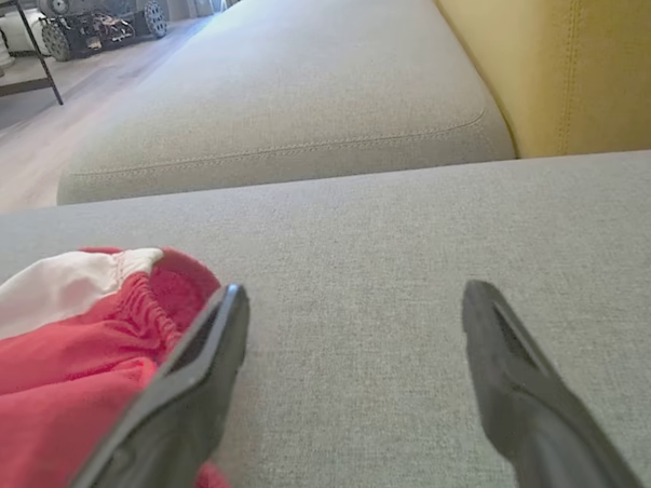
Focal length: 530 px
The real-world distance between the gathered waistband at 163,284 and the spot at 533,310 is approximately 17 cm.
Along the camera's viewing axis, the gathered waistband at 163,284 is 22 cm out.
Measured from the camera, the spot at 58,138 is 190 cm away.
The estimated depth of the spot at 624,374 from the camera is 21 cm.
